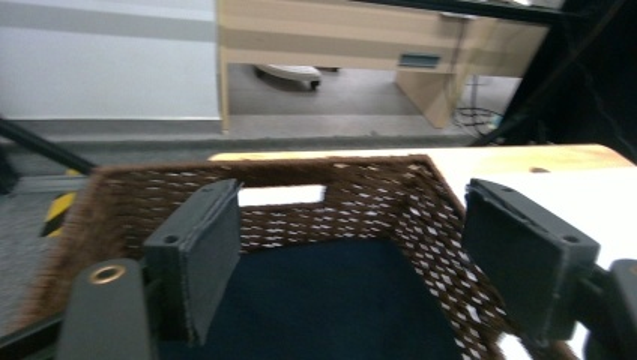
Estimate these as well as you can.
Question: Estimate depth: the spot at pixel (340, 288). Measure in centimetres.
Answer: Roughly 29.3 cm.

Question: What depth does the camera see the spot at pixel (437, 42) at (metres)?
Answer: 1.491 m, roughly.

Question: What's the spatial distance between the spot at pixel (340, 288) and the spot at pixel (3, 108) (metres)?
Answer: Around 1.539 m.

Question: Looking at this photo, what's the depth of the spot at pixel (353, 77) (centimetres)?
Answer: About 219.3 cm from the camera.

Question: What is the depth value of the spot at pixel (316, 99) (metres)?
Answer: Somewhere near 1.878 m.

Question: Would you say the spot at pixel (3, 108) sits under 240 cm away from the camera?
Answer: Yes.

